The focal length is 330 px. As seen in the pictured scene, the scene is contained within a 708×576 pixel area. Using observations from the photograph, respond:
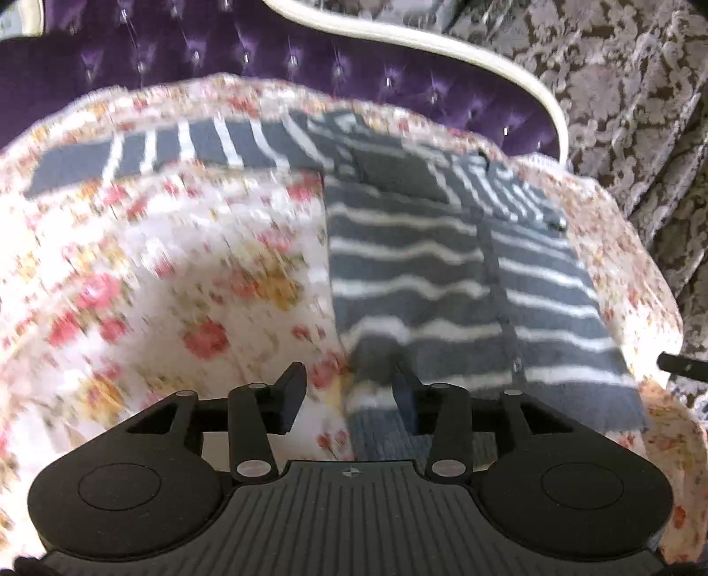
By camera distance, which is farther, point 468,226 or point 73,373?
point 468,226

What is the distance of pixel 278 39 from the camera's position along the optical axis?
1.491 feet

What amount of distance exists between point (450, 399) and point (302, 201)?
0.686 feet

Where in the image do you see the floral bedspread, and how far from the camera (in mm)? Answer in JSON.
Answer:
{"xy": [177, 283], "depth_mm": 169}

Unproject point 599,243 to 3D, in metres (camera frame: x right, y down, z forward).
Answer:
(0.420, -0.087, 0.430)

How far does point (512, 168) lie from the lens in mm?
525

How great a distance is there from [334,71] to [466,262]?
48.0 cm

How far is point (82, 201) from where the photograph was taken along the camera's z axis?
199 millimetres

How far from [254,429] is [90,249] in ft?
0.68

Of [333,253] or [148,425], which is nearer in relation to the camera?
[148,425]

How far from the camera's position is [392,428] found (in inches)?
5.94

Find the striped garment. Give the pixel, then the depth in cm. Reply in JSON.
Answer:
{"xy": [412, 275], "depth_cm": 22.6}

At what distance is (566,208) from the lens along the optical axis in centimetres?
47.7

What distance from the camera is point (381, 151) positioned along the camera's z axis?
0.35 metres

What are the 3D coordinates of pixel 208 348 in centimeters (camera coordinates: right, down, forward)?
(-7.0, 2.7, 15.2)

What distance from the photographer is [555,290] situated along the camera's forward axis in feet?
0.88

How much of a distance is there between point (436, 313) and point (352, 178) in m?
0.15

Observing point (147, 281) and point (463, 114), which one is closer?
point (147, 281)

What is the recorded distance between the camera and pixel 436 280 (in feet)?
0.75
